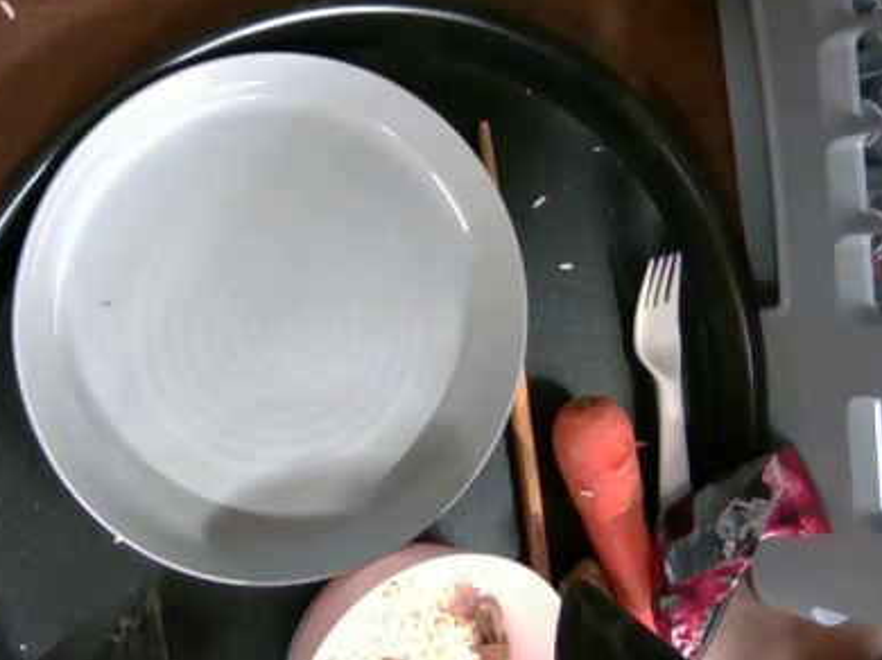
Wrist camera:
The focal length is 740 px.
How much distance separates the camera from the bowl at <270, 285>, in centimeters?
27.1 cm

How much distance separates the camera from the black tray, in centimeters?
24.9 cm

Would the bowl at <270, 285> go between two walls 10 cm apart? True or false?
false

